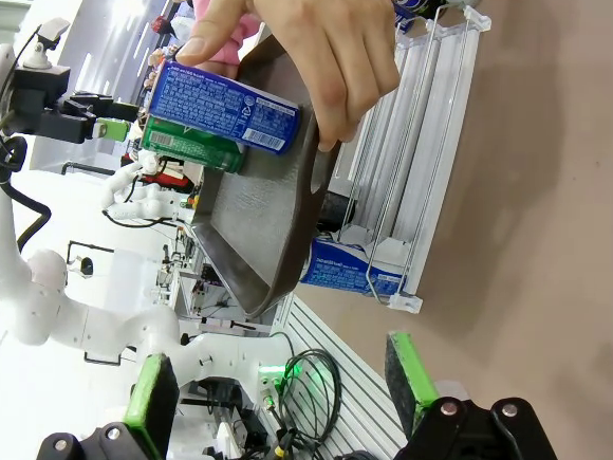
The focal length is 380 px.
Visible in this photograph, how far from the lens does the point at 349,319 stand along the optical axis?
1.782 feet

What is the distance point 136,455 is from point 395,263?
38.2 centimetres

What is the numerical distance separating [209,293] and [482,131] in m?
3.236

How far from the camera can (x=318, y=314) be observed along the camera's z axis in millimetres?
624

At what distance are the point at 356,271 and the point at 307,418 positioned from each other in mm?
589

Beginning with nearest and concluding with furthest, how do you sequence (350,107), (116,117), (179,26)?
(350,107) → (116,117) → (179,26)

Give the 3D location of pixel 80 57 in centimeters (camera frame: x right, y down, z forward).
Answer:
(-293.8, -228.8, 406.7)

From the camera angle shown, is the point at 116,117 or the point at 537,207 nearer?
the point at 537,207

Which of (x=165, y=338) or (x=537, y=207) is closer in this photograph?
(x=537, y=207)

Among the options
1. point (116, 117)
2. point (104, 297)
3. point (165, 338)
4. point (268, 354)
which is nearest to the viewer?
point (116, 117)

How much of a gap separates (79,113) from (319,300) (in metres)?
0.459

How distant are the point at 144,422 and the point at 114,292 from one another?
297.1 cm

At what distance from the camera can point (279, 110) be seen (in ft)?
1.067

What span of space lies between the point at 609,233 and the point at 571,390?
0.427 feet

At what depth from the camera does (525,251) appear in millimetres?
313

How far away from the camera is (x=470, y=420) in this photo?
9.2 cm

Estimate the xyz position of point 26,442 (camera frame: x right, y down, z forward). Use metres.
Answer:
(-2.362, 1.745, 2.236)

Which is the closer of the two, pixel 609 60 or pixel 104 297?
pixel 609 60

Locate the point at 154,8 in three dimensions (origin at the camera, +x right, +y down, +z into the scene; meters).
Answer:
(-2.701, -3.984, 5.723)

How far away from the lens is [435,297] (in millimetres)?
404

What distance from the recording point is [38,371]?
304.5cm

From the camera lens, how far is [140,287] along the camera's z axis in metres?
2.765

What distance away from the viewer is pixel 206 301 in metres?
3.348
